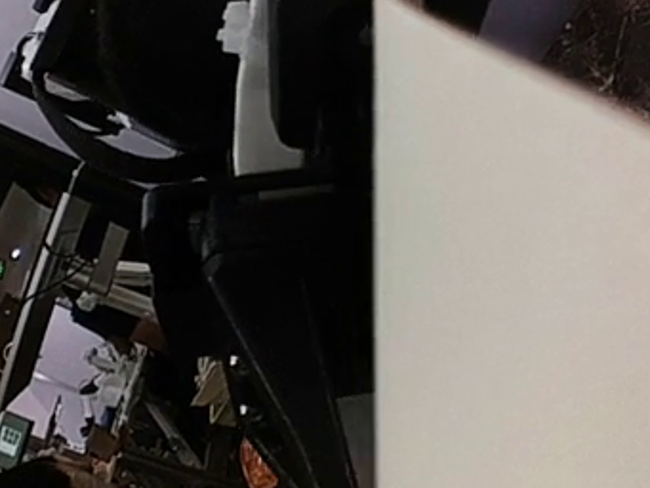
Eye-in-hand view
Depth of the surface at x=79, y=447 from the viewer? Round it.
326 cm.
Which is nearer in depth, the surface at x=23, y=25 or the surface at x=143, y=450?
The surface at x=23, y=25.
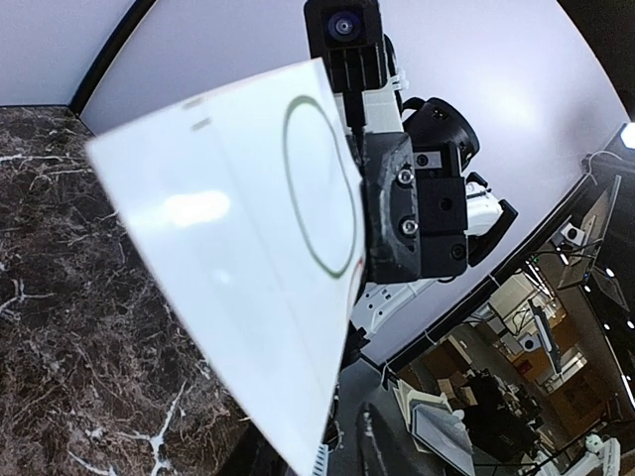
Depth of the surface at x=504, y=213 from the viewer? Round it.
42 cm.
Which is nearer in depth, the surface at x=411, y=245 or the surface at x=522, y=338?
The surface at x=411, y=245.
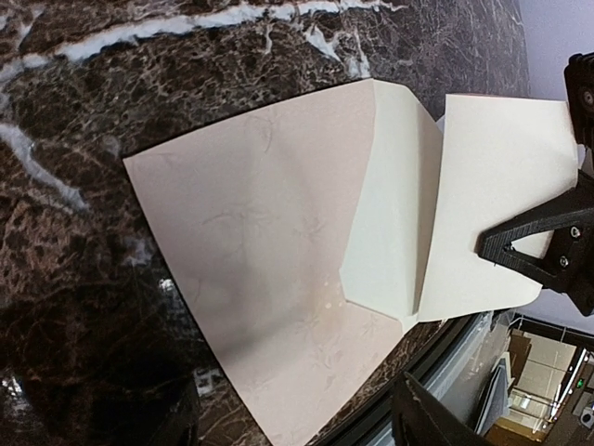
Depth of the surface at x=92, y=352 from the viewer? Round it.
7 cm.
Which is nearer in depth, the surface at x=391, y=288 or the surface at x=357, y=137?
The surface at x=357, y=137.
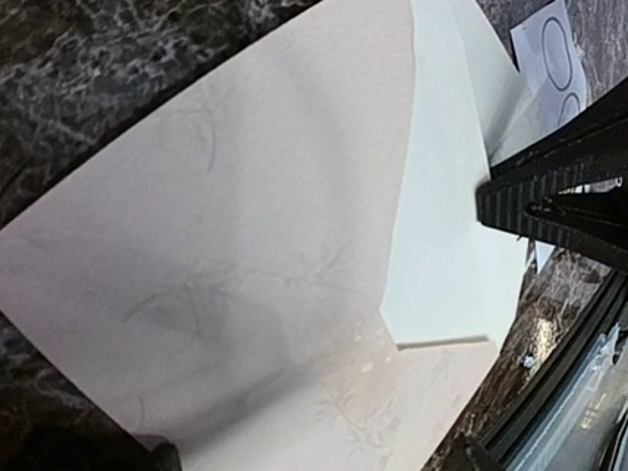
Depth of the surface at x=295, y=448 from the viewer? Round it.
12 cm.
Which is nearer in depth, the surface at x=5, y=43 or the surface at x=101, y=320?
The surface at x=5, y=43.
